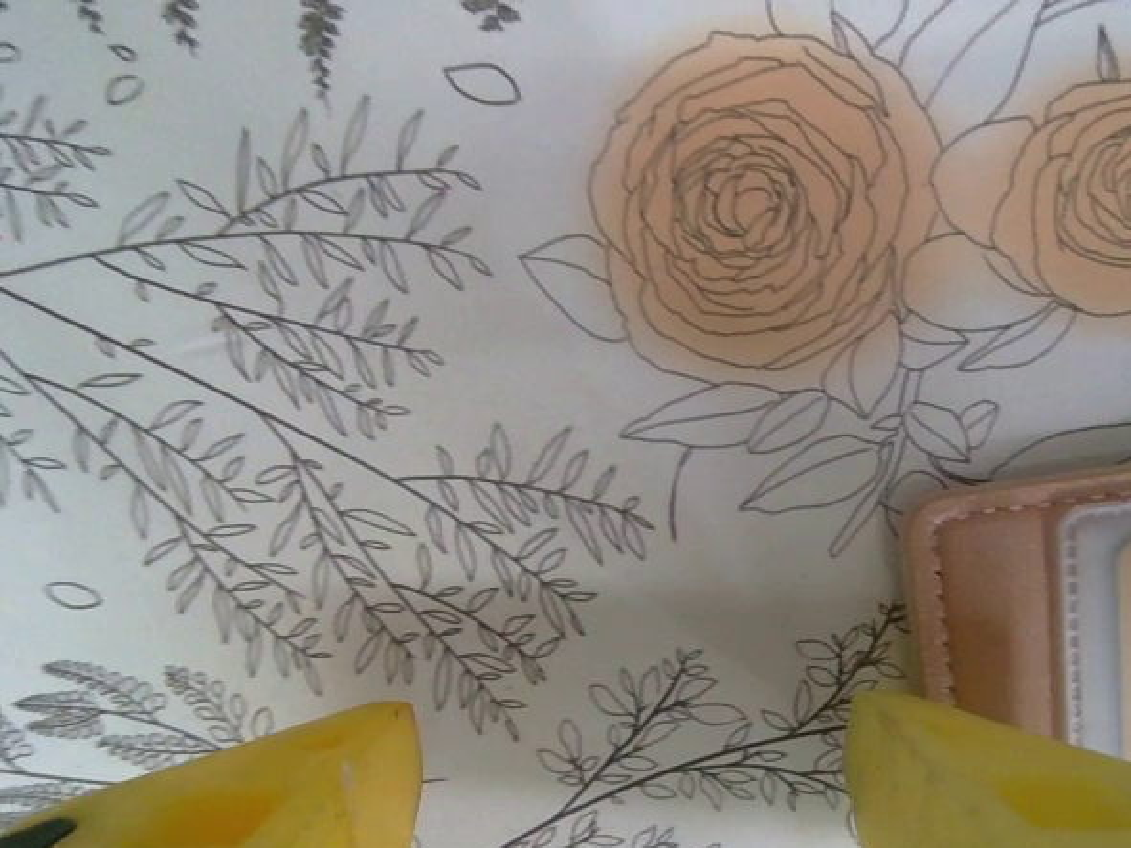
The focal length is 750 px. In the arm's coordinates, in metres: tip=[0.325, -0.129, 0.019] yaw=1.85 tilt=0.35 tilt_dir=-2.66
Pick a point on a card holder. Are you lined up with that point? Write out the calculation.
Card holder: at (1015, 559)
Spot straight below the gripper: (635, 714)
Error right in the image ≈ 0.047 m
Error up in the image ≈ 0.022 m
Image right, in the arm's axes = (cos(yaw), sin(yaw)) = (cos(1.85), sin(1.85)) = (-0.276, 0.961)
Image up, in the arm's axes = (-sin(yaw), cos(yaw)) = (-0.961, -0.276)
Move = error right × image right + error up × image up = 0.047 × (-0.276, 0.961) + 0.022 × (-0.961, -0.276) = (-0.034, 0.039) m
New position = tip + move = (0.325, -0.129) + (-0.034, 0.039) = (0.291, -0.090) m
Length of the move = √((-0.034)² + 0.039²) = 0.052 m
Lined up (within 0.02 m)? 0.052 ≥ 0.02, so no
